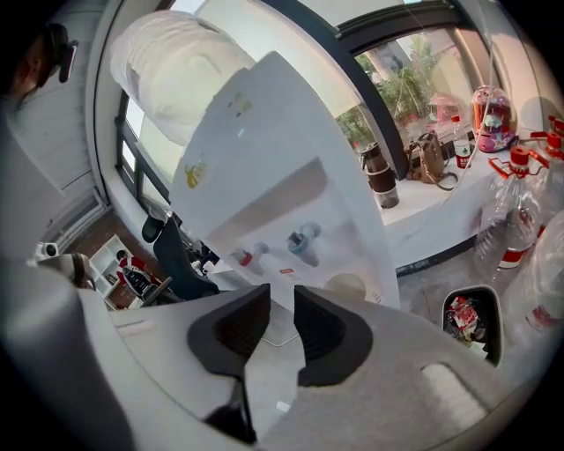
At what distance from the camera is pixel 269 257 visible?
25.2 cm

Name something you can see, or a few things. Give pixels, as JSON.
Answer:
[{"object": "cup", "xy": [346, 285]}]

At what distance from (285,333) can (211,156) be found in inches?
37.95

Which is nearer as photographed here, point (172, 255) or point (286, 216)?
point (286, 216)

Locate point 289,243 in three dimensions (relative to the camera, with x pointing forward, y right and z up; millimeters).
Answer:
(149, 8, -23)

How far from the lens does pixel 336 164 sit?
100mm

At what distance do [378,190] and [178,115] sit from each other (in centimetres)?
131.7

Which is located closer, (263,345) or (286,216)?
(286,216)

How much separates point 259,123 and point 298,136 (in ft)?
0.110

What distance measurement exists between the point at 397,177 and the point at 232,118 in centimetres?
70.5

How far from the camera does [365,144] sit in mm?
583

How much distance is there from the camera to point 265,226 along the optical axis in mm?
198

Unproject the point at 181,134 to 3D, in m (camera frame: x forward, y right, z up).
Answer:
(0.752, -0.767, 0.671)

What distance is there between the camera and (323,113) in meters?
0.079

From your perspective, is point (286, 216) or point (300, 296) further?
point (286, 216)

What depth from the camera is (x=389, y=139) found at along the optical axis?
40.3 cm

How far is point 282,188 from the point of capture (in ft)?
0.433

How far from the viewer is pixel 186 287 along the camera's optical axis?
77.8 cm
